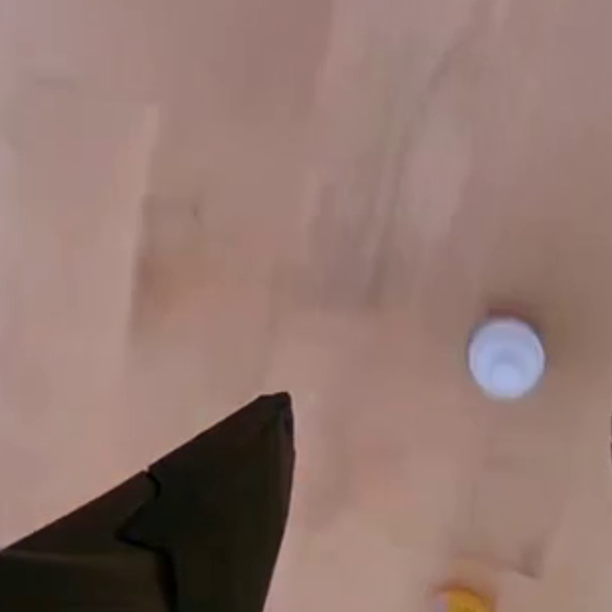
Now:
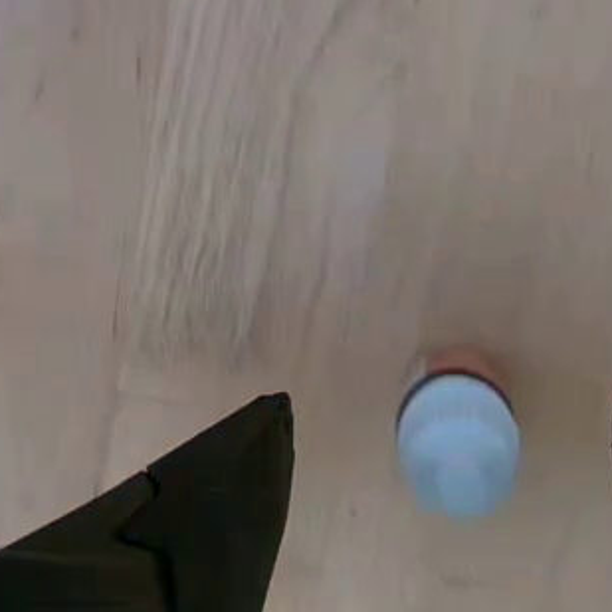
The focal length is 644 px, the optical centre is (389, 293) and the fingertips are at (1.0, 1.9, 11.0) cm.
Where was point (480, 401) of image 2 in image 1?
[521, 332]
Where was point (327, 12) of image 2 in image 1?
[429, 77]
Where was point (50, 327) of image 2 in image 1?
[235, 282]
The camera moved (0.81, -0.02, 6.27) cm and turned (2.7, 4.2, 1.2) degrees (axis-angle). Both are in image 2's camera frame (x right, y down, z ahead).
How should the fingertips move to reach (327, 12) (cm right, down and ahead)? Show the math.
Match in image 1: (429, 77)
Lens distortion: small
With the camera's turn undone = (429, 77) rotated by (-2.7, -4.2, -1.2) degrees = (377, 110)
Disparity in y = 110 - 12 = 98 px
Pixels from centre = 110 - 293 = -183 px
Depth = (focal length · move down - pixels from centre · move ahead) / disparity = (644 · (-0.02) - (-183) · 6.27) / 98 = (-12.88 - (-1147.41)) / 98 = 1134.53 / 98 = 11.6 cm
Right of the camera = (x - centre x) · depth / focal length = (327 - 389) · 11.6 / 644 = -1.1 cm
Down from the camera = (y - centre y) · depth / focal length = (12 - 293) · 11.6 / 644 = -5.1 cm
Offset = (right, down, depth) - fingertips = (-1.1, -5.1, 11.6) - (1.0, 1.9, 11.0) = (-2.1, -7.0, 0.6) cm
Between the fingers? no
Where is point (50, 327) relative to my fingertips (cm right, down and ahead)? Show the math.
Match in image 1: (235, 282)
Lens distortion: small
With the camera's turn undone = (235, 282) rotated by (-2.7, -4.2, -1.2) degrees = (184, 316)
Disparity in x = 184 - 50 = 134 px
Pixels from centre = 184 - 389 = -205 px
Depth = (focal length · move right - pixels from centre · move ahead) / disparity = (644 · 0.81 - (-205) · 6.27) / 134 = (521.64 - (-1285.35)) / 134 = 1806.99 / 134 = 13.5 cm
Right of the camera = (x - centre x) · depth / focal length = (50 - 389) · 13.5 / 644 = -7.1 cm
Down from the camera = (y - centre y) · depth / focal length = (327 - 293) · 13.5 / 644 = 0.7 cm
Offset = (right, down, depth) - fingertips = (-7.1, 0.7, 13.5) - (1.0, 1.9, 11.0) = (-8.1, -1.2, 2.5) cm
Between the fingers? no
